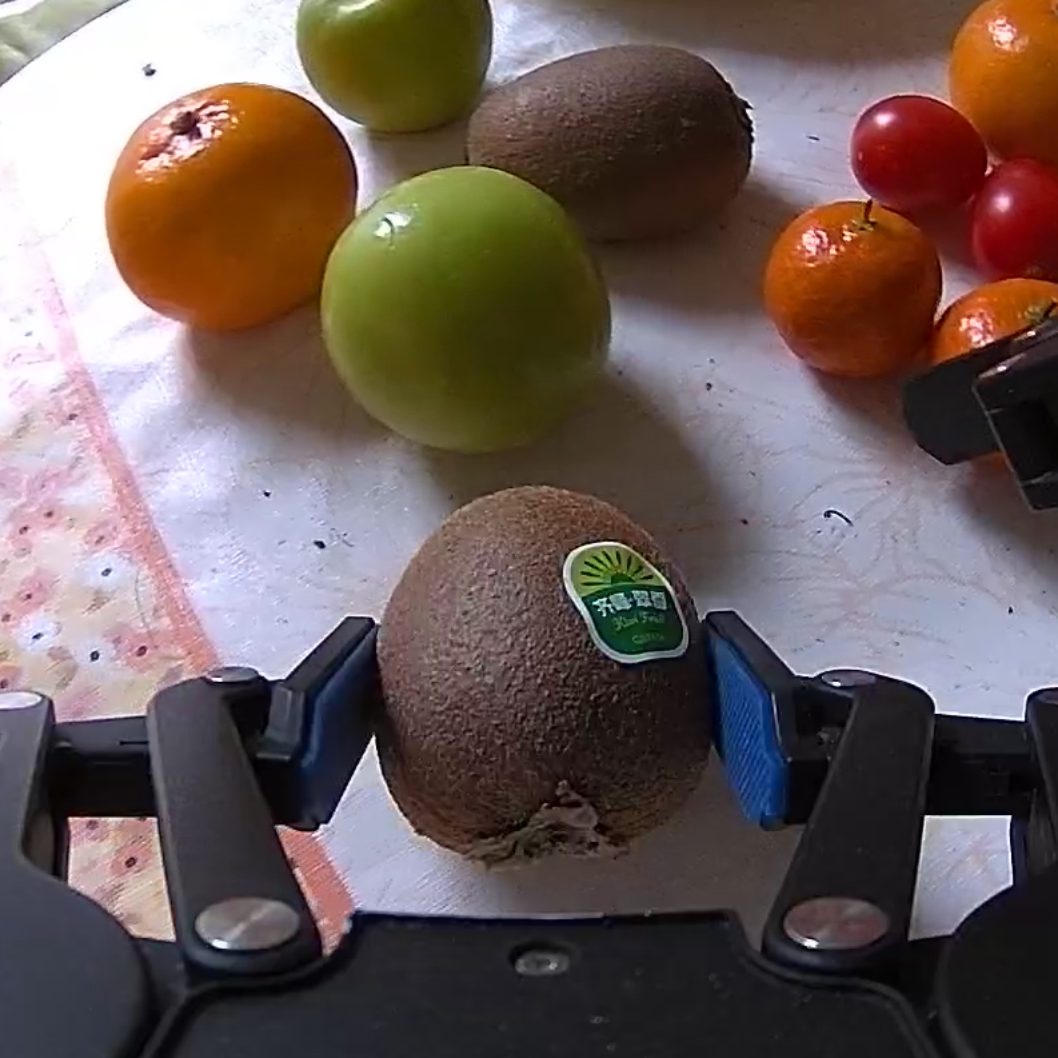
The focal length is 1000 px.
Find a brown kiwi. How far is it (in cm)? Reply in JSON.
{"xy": [524, 742], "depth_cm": 11.9}
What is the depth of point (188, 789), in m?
0.081
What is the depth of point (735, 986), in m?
0.057
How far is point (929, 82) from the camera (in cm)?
26.0
